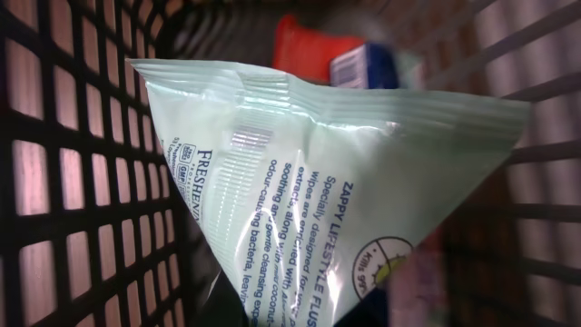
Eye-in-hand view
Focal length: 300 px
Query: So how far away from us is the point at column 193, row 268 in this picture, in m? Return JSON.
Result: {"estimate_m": 0.258}
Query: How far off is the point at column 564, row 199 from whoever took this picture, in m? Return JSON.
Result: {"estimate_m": 0.195}
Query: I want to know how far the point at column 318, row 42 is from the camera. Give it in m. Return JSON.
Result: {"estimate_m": 0.277}
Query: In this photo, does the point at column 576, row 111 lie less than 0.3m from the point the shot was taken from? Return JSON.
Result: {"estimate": true}
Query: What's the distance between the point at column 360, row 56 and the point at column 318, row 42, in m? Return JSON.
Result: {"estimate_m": 0.057}
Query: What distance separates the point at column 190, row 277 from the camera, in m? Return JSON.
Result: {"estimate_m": 0.255}
